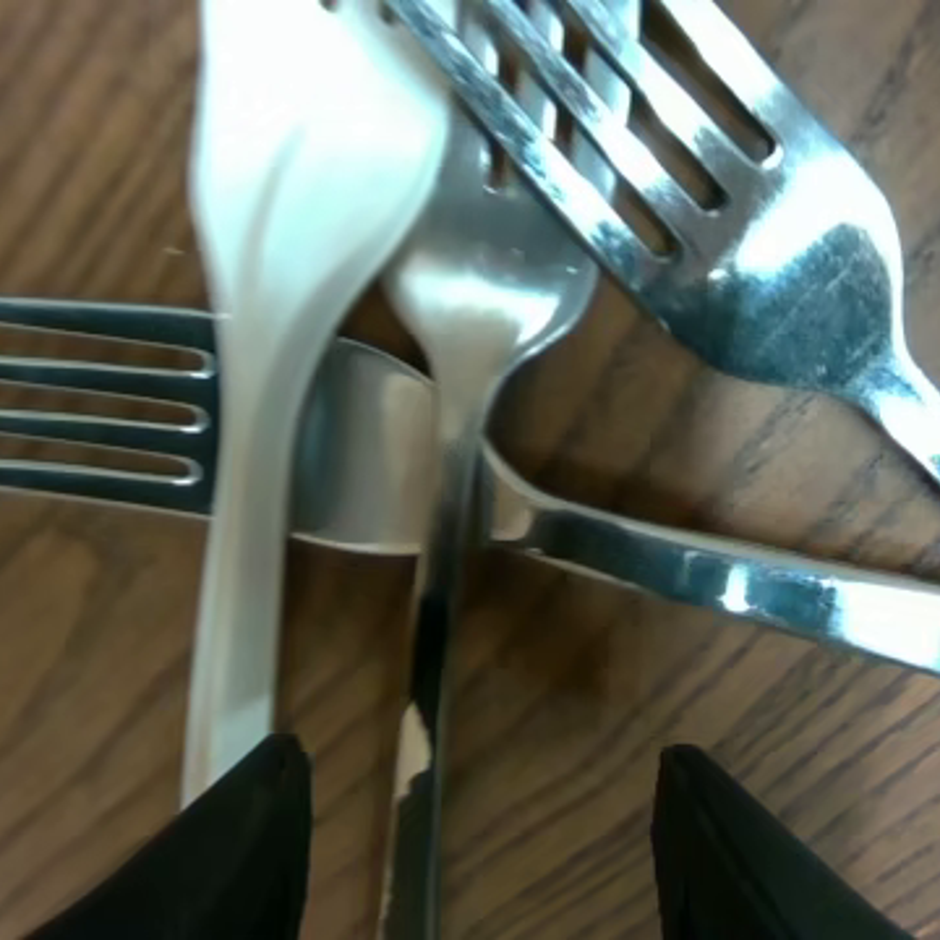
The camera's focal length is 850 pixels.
Looking down the gripper's axis, how far ahead of the tips is the fork at (771, 288)? [cm] Roughly is fine.
approximately 2 centimeters

Quick one: lateral offset from the jaws to the fork at (771, 288)? [cm] Roughly is fine.
right: 3 centimeters

